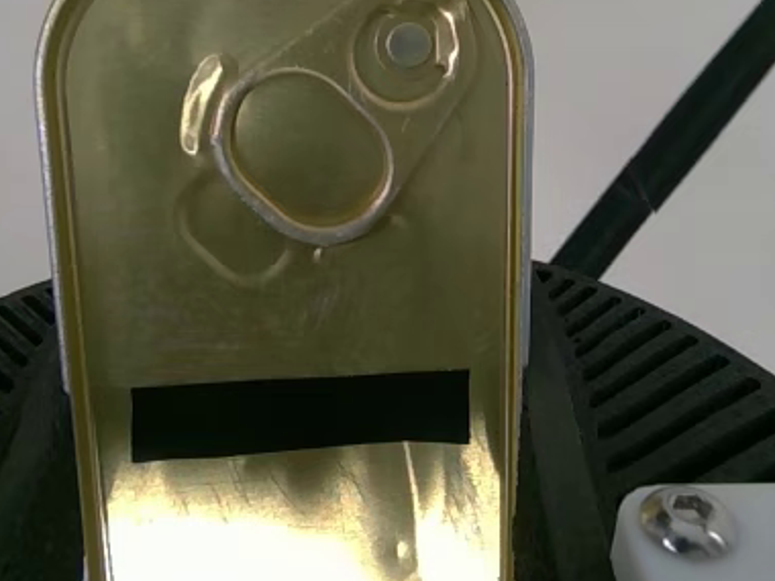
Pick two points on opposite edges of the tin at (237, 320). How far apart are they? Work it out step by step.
Physical size ≈ 5.5 cm
Edges: (58, 320), (527, 320)
Size in pixels = 527 - 58 = 469 px
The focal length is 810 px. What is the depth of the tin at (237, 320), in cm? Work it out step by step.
Distance from the camera = focal length × physical size / size in pixels = 810 × 5.5 / 469 = 9.5 cm
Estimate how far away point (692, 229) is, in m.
0.275
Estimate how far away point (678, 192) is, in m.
0.272
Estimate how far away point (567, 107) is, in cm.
26.2
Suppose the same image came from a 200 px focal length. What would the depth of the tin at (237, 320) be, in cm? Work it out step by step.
Distance from the camera = focal length × physical size / size in pixels = 200 × 5.5 / 469 = 2.3 cm
